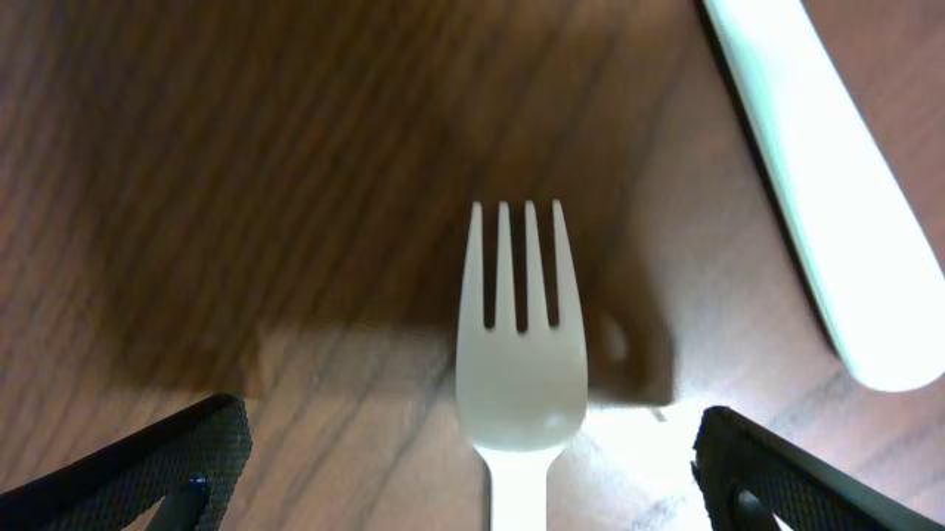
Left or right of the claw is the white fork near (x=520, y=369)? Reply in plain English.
Measured against the claw, the white fork near (x=520, y=369) lies right.

